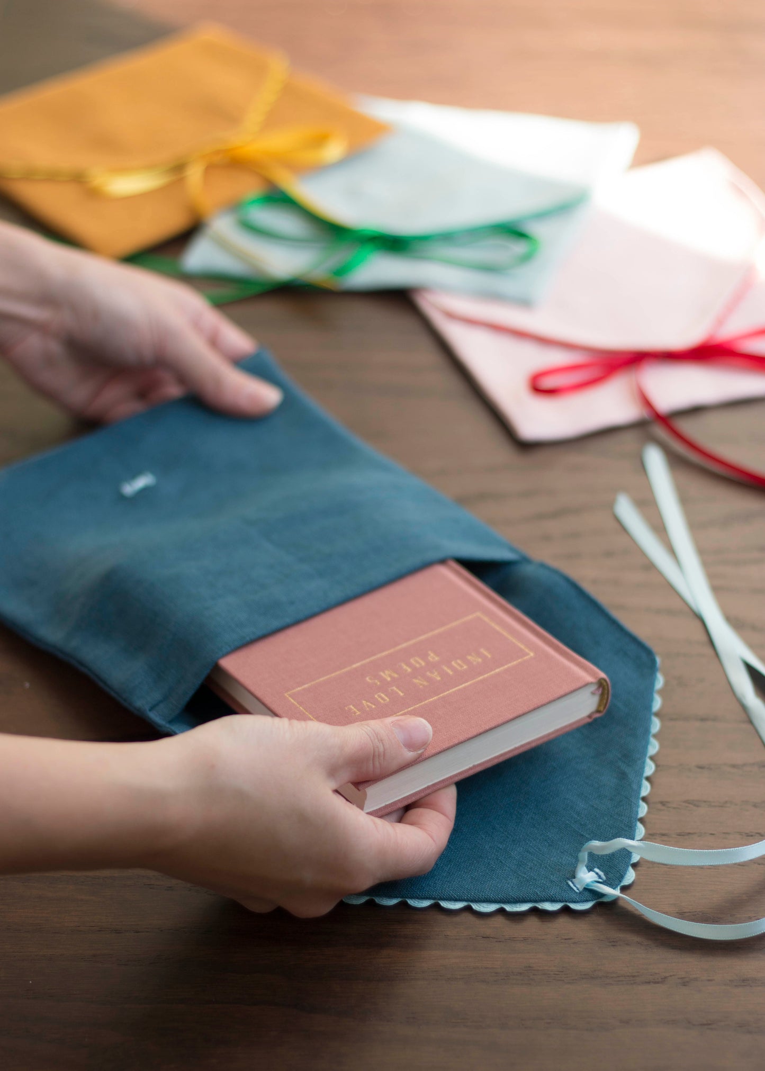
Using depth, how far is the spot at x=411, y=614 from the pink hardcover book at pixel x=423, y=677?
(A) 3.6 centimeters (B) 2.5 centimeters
(A) 3.6 centimeters
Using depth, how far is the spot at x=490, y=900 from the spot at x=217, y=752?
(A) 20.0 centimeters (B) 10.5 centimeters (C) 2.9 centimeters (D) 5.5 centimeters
(B) 10.5 centimeters
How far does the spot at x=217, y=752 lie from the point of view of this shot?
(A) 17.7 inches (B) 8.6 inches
(A) 17.7 inches
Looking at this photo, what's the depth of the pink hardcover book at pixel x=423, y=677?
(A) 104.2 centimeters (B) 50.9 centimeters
(B) 50.9 centimeters
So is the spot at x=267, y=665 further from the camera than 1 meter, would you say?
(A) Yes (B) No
(B) No
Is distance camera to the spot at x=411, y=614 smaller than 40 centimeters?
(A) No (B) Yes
(A) No
